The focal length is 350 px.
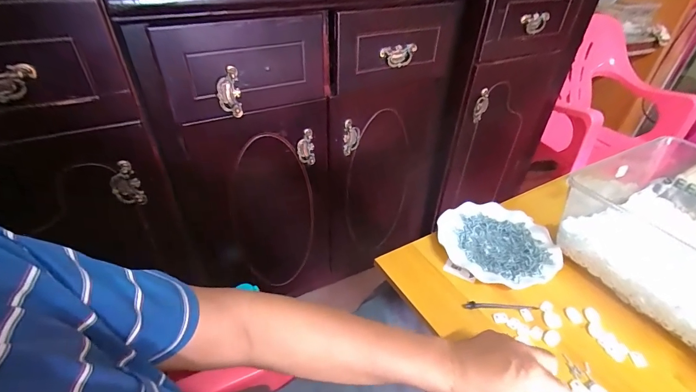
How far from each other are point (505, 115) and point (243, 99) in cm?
71.6

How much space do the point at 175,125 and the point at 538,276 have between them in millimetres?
620

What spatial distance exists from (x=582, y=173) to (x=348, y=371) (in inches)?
25.43

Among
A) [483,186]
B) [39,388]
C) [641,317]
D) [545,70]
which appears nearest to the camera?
[39,388]

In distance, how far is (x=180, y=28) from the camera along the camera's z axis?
0.524m

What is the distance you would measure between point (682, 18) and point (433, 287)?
5.504 feet

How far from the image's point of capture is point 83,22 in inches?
17.27

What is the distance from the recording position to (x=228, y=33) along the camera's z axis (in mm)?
560

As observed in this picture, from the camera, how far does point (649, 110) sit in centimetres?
154.4

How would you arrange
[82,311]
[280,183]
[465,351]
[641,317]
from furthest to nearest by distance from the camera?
[280,183]
[641,317]
[465,351]
[82,311]

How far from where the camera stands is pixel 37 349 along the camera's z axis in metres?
0.198

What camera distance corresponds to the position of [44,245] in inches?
9.95

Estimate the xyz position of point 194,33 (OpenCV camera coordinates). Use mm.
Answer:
(-235, -249, 539)

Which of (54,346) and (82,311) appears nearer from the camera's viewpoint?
(54,346)

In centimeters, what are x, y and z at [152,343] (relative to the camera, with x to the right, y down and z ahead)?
(-15.6, 11.7, 28.0)

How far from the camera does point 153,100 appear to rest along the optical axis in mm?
594

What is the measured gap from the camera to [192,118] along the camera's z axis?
0.623 metres

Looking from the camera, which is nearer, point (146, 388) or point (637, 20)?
point (146, 388)

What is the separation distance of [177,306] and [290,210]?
1.782ft

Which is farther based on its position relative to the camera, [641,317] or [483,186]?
[483,186]

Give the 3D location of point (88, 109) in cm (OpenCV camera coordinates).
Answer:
(-37.2, -12.4, 50.5)

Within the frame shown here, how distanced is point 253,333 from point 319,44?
1.682 ft

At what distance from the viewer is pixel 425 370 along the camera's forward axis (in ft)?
1.224
